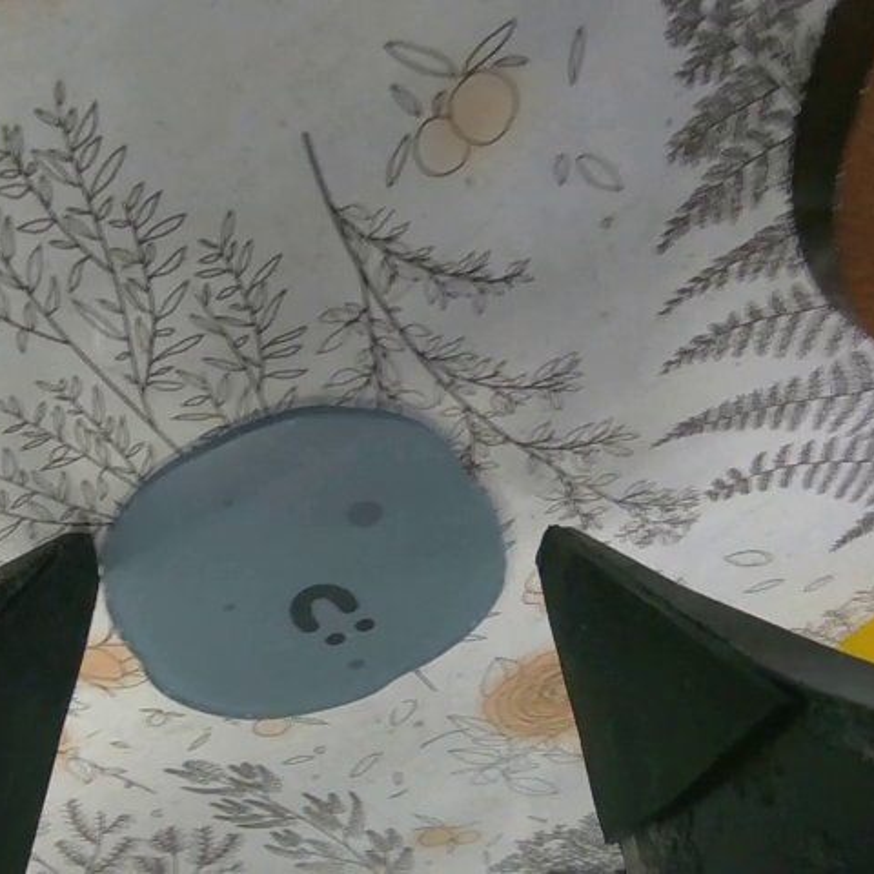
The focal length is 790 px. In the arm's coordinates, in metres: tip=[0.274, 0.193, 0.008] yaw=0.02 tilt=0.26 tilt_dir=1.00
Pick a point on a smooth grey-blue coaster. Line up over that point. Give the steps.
Smooth grey-blue coaster: pixel (304, 556)
Where the gripper would land: (314, 531)
Offset right in the image ≈ -0.002 m
Offset up in the image ≈ -0.007 m
Image right, in the arm's axes = (cos(yaw), sin(yaw)) = (cos(0.02), sin(0.02)) = (1.000, 0.020)
Image up, in the arm's axes = (-sin(yaw), cos(yaw)) = (-0.020, 1.000)
Move = offset right × image right + offset up × image up = -0.002 × (1.000, 0.020) + (-0.007) × (-0.020, 1.000) = (-0.002, -0.007) m
Target = tip + move = (0.274, 0.193) + (-0.002, -0.007) = (0.272, 0.186) m
Distance to move = √((-0.002)² + (-0.007)²) = 0.007 m
Already lined up (within 0.02 m)? 0.007 < 0.02, so yes
